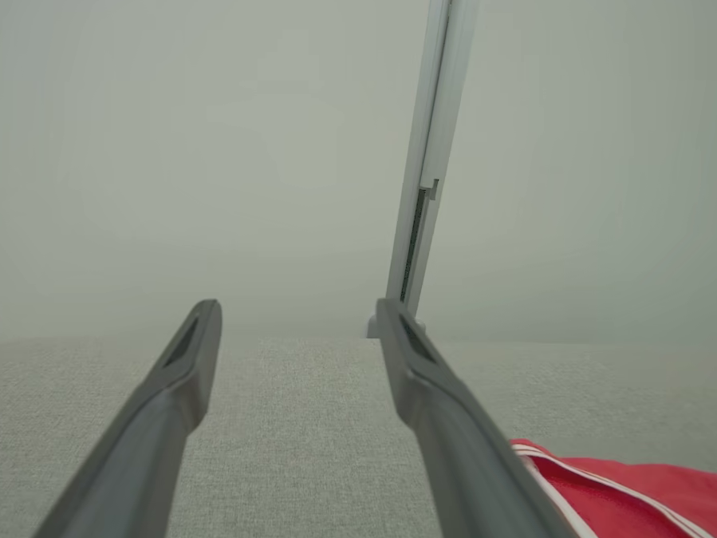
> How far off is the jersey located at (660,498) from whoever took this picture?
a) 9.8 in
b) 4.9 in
a
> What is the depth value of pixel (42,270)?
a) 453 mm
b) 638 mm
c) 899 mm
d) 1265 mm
b
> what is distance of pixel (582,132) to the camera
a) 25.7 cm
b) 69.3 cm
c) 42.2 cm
b
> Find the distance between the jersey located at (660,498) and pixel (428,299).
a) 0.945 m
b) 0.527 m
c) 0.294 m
b
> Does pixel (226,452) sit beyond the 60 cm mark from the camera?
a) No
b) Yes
a
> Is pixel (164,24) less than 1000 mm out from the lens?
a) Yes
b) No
a
